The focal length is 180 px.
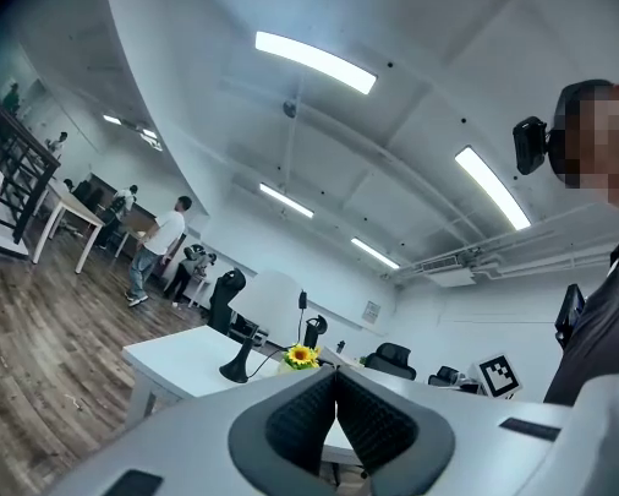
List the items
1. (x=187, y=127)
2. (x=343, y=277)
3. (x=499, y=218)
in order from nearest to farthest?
1. (x=499, y=218)
2. (x=187, y=127)
3. (x=343, y=277)

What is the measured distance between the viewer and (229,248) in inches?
178.43

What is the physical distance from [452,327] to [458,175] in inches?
105.64

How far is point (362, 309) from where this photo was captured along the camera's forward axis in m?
4.466

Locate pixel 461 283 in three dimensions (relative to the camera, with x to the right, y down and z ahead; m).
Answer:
(2.889, 0.606, 2.787)

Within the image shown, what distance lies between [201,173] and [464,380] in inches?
179.12

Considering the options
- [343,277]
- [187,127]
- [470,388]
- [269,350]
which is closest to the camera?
[470,388]

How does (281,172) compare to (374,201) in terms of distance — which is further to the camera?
(281,172)

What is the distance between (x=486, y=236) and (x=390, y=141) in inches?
88.27

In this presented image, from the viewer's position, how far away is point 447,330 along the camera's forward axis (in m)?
2.729

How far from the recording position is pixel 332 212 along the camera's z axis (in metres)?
3.931

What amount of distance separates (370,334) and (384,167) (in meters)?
3.926

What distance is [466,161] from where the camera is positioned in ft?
4.309

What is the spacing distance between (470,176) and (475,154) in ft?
3.516

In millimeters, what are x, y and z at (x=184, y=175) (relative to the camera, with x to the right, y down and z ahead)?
(-2368, -1402, 3165)

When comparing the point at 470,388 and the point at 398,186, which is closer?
the point at 470,388

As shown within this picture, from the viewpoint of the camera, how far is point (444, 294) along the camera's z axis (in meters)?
3.279

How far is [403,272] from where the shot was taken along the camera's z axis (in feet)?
13.842

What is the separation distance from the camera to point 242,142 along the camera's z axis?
3.683 meters

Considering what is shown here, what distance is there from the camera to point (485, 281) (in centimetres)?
249.4

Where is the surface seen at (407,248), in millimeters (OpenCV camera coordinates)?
(2217, -42, 3841)

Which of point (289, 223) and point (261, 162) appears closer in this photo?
point (261, 162)

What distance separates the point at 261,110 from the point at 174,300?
13.169 feet
